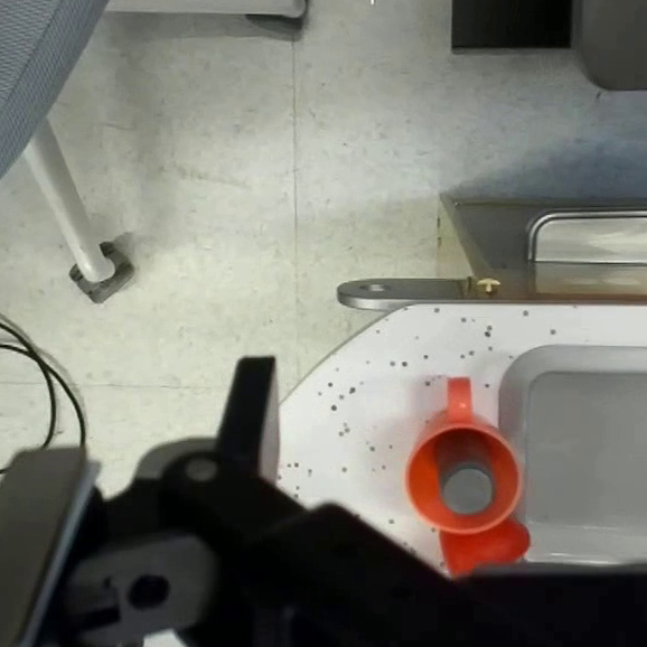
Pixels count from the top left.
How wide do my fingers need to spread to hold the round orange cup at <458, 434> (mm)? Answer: 58
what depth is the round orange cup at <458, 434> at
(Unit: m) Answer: 0.425
